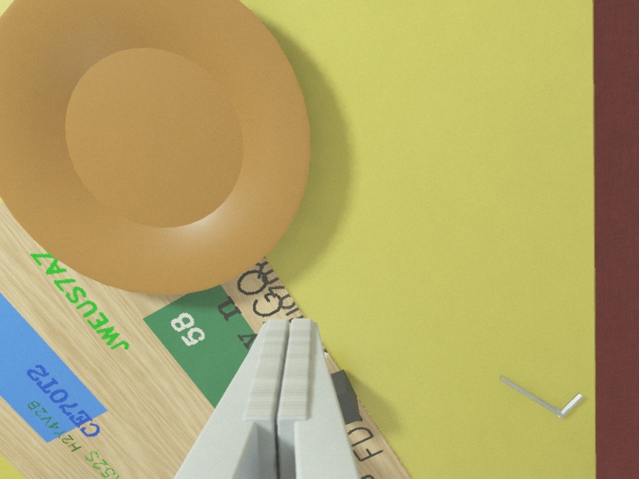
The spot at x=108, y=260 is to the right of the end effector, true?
nope

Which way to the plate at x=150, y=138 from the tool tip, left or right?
To reach the plate, the hand has to go left.

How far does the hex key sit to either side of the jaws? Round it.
Relative to the jaws, the side-to-side position of the hex key is 7 inches to the right.

